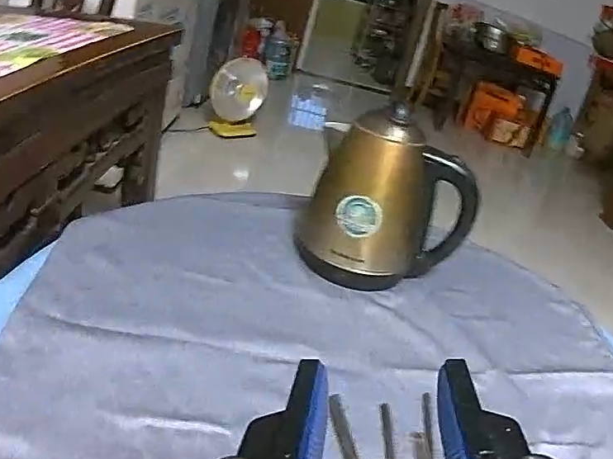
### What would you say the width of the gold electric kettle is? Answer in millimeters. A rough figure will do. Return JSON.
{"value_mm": 216}

